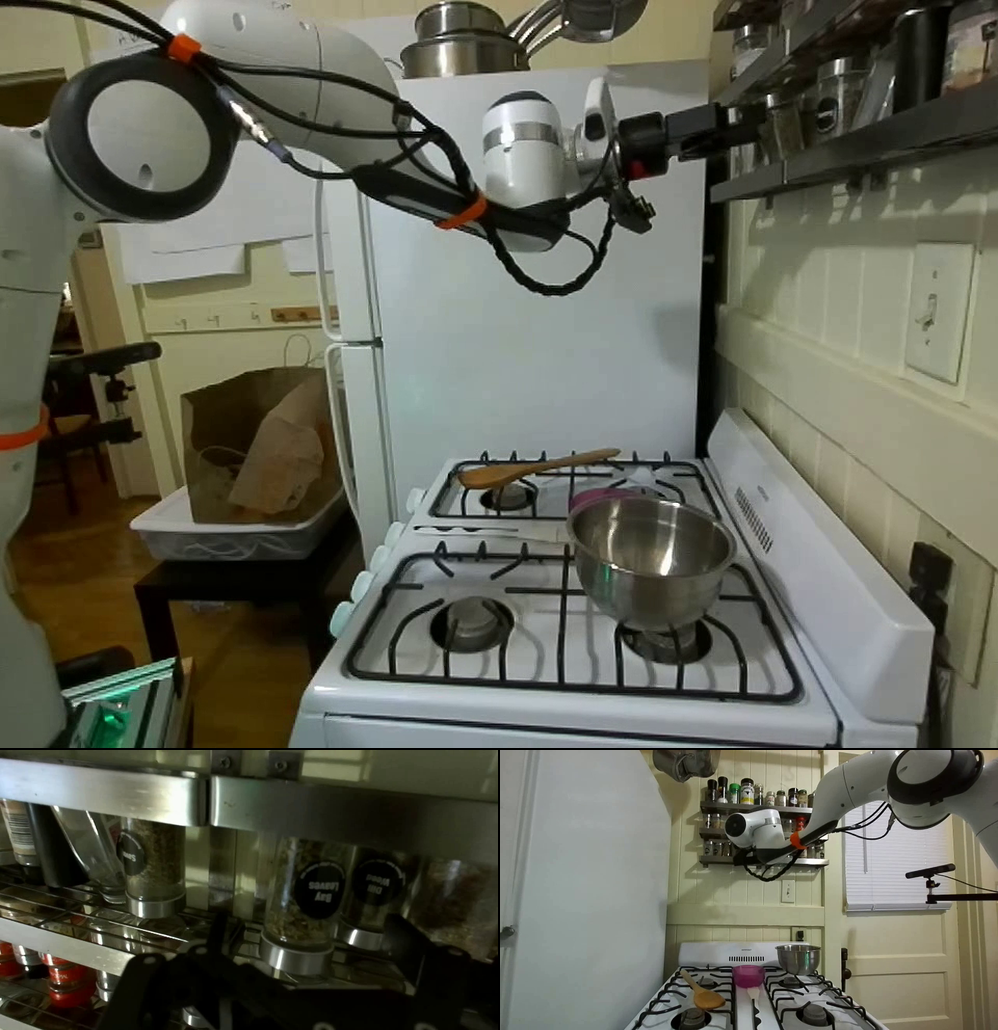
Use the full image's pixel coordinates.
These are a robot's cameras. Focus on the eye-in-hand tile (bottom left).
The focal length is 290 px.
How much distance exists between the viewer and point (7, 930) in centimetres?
23.7

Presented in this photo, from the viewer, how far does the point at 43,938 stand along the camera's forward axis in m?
0.23

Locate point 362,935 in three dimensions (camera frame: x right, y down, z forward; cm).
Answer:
(7.2, 2.9, 18.6)

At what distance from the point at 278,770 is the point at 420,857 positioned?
0.11m

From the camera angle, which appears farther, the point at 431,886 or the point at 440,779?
the point at 440,779

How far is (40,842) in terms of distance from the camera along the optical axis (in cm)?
22.8

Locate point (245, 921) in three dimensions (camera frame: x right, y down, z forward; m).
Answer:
(-0.005, 0.029, 0.265)

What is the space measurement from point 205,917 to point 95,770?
0.506 ft

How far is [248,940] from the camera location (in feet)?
0.81

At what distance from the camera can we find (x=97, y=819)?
0.20 metres

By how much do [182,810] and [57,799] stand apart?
0.274ft

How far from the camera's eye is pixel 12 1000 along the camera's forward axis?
1.055ft

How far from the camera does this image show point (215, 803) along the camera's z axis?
0.478 ft

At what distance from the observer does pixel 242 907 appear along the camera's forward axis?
0.26 metres

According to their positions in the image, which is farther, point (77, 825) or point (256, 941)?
point (256, 941)

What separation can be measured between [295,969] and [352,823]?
3.19 inches

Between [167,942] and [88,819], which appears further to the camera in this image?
[167,942]
